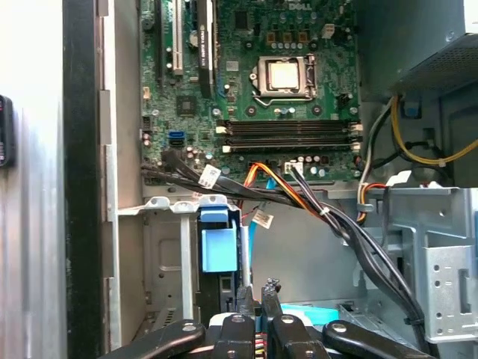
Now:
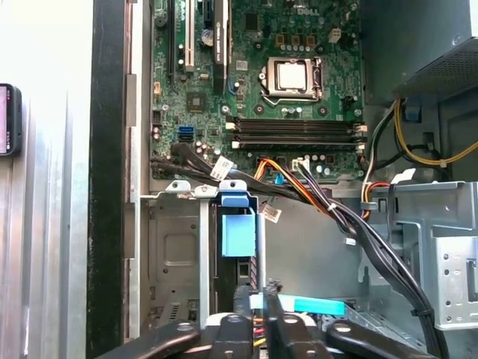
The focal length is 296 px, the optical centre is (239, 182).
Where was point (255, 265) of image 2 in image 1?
[240, 278]
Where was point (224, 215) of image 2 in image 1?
[204, 230]
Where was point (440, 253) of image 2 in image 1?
[430, 264]
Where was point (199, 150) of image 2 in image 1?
[190, 155]
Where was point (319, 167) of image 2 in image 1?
[313, 168]
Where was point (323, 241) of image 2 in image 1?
[319, 243]
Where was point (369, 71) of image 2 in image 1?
[365, 66]
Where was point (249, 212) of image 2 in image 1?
[231, 226]
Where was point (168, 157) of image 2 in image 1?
[159, 163]
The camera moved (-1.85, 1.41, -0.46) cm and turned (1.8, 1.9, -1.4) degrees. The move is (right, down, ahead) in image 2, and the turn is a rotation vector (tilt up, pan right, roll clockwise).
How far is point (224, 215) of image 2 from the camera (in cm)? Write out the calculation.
Match in image 1: (204, 230)
Lens distortion: small
With the camera's turn undone = (204, 230) rotated by (-1.8, -1.9, 1.4) degrees = (192, 239)
Disparity in x = 192 − 224 = -32 px
Pixels from centre = 192 − 239 = -47 px
Depth = (focal length × move right − pixels from centre × move ahead) / disparity = (296 × (-1.85) − (-47) × (-0.46)) / (-32) = (-547.6 − 21.62) / (-32) = -569.22 / (-32) = 17.8 cm
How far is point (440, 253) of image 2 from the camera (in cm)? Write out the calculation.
Match in image 1: (430, 264)
Lens distortion: small
With the camera's turn undone = (430, 264) rotated by (-1.8, -1.9, 1.4) degrees = (416, 277)
Disparity in x = 416 − 440 = -24 px
Pixels from centre = 416 − 239 = 177 px
Depth = (focal length × move right − pixels from centre × move ahead) / disparity = (296 × (-1.85) − 177 × (-0.46)) / (-24) = (-547.6 − (-81.42)) / (-24) = -466.18 / (-24) = 19.4 cm
